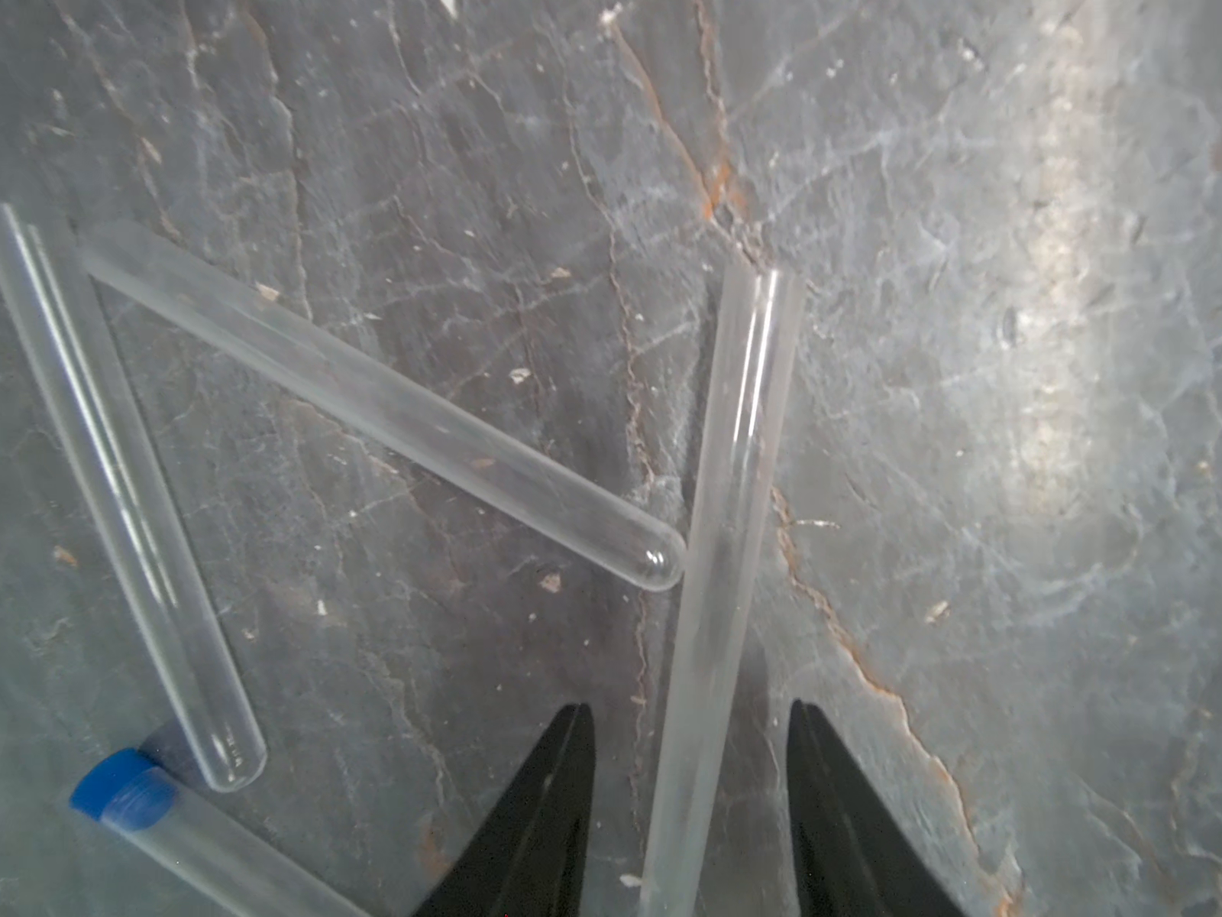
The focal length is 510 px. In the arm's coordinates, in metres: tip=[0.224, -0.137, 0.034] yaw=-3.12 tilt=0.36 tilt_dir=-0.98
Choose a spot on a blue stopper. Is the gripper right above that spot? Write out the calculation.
Blue stopper: at (115, 782)
Spot straight below the gripper: (708, 658)
Offset right in the picture ≈ -0.172 m
Offset up in the picture ≈ -0.049 m
Picture right, in the arm's axes = (cos(yaw), sin(yaw)) = (cos(-3.12), sin(-3.12)) = (-1.000, -0.022)
Picture up, in the arm's axes = (-sin(yaw), cos(yaw)) = (0.022, -1.000)
Move = offset right × picture right + offset up × picture up = -0.172 × (-1.000, -0.022) + (-0.049) × (0.022, -1.000) = (0.171, 0.053) m
Target = tip + move = (0.224, -0.137) + (0.171, 0.053) = (0.395, -0.084) m
Length of the move = √(0.171² + 0.053²) = 0.179 m
Lined up (within 0.02 m)? 0.179 ≥ 0.02, so no
